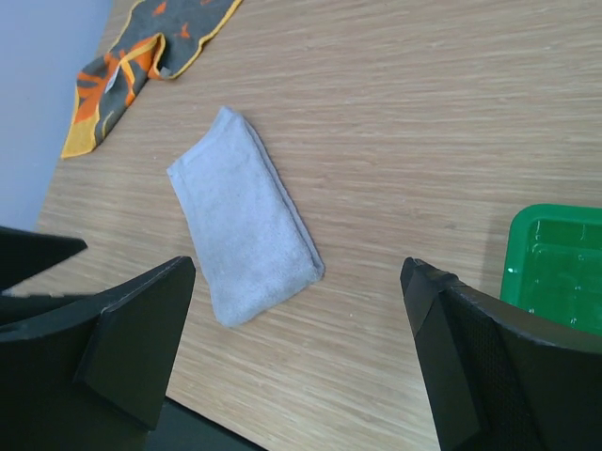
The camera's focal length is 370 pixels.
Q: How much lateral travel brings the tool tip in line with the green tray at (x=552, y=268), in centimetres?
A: 19.6 to the right
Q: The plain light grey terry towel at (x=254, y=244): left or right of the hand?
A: left
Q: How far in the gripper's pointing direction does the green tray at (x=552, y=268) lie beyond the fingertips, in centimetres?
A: 7.5
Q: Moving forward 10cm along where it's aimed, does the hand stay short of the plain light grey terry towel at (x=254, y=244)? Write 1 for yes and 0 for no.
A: 1
